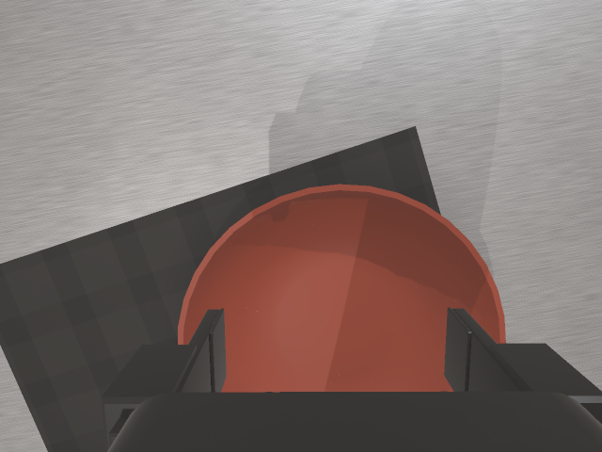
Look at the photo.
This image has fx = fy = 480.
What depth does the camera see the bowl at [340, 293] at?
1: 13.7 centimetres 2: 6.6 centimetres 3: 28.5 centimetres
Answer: 3
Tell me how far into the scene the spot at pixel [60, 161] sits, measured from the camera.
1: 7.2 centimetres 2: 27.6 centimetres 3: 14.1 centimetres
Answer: 2
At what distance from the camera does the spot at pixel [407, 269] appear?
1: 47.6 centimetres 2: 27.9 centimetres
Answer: 2
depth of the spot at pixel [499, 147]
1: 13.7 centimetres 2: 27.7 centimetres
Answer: 2
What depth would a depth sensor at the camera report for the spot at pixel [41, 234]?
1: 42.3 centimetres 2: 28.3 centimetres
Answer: 2
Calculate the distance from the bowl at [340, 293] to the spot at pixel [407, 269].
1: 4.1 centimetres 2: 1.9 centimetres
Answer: 1
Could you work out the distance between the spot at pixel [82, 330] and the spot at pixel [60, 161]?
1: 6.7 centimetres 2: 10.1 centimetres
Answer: 2
